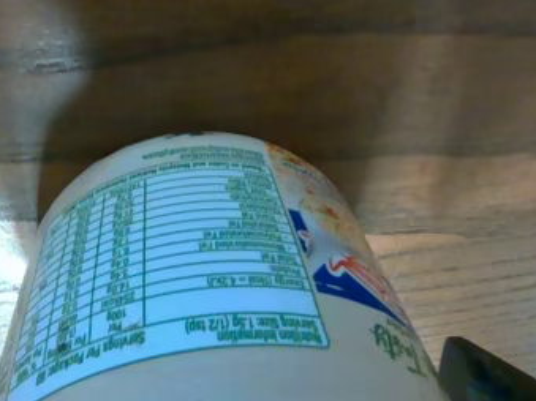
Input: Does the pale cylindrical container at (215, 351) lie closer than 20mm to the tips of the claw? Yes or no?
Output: no
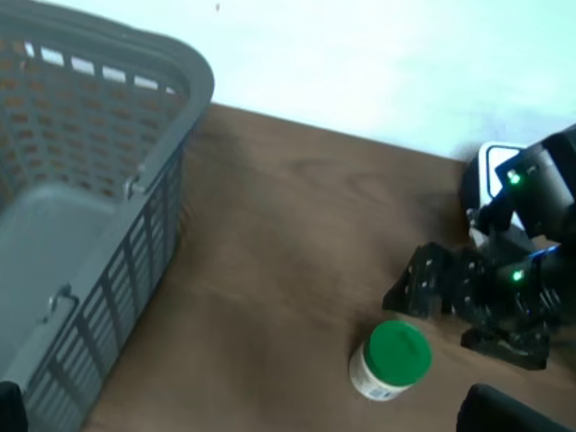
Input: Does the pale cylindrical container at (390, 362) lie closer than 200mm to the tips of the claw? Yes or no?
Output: no
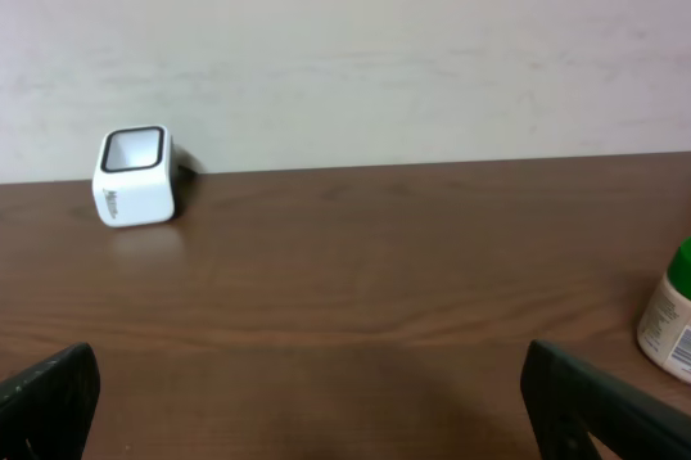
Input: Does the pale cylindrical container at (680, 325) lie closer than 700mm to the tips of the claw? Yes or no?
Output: yes
